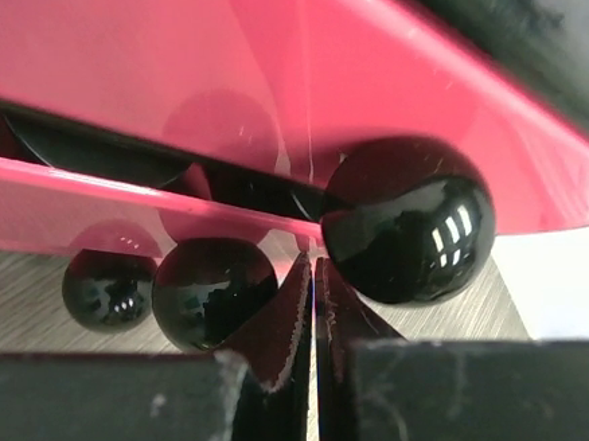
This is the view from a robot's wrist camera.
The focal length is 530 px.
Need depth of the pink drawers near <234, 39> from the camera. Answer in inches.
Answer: 2.5 inches.
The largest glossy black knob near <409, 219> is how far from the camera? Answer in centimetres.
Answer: 8.2 centimetres.
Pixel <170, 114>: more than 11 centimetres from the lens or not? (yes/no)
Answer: No.
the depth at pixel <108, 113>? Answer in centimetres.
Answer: 7.9 centimetres.
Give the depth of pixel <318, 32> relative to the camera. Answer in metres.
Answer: 0.061 metres.
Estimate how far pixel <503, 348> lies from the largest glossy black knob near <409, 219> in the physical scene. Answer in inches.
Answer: 1.9 inches.
